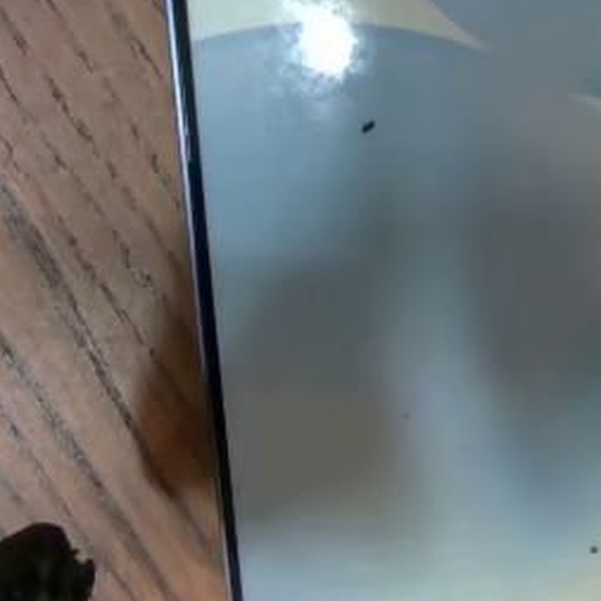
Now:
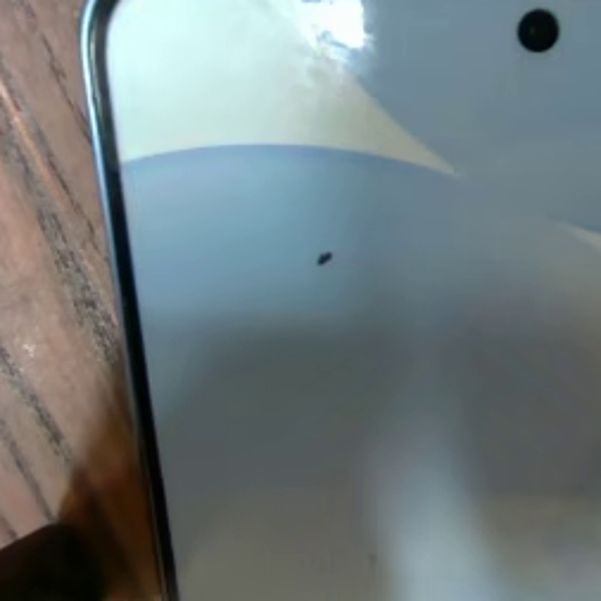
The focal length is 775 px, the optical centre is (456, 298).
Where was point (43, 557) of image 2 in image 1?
on the gripper
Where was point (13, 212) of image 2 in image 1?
out of view
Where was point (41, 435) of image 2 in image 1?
out of view
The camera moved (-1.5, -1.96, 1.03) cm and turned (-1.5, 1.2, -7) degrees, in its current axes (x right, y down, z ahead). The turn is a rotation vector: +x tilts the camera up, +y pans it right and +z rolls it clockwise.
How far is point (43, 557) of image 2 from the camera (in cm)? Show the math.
Same point in image 1: it moves with the camera, so can't triangulate
Depth ≈ 8.6 cm
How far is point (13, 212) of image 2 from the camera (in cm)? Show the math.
Same point in image 1: out of view, so can't triangulate
Depth ≈ 8.0 cm
